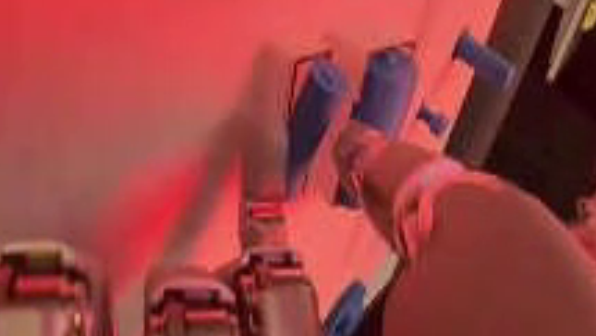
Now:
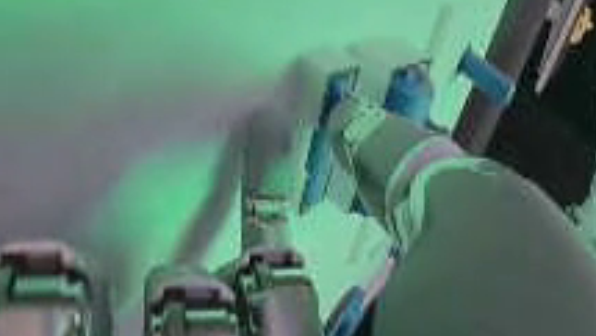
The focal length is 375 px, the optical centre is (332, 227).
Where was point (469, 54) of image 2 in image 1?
[466, 38]
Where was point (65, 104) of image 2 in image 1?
[42, 117]
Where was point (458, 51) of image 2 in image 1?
[452, 35]
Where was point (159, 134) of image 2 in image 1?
[142, 141]
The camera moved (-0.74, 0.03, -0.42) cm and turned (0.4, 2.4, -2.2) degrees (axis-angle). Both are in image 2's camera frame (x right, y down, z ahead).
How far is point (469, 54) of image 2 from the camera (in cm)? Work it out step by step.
Same point in image 1: (466, 38)
Lens distortion: too large to triangulate
Depth by eye ~ 25.0 cm
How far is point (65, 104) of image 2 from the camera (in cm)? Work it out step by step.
Same point in image 1: (42, 117)
Lens distortion: too large to triangulate
Depth by eye ~ 7.0 cm
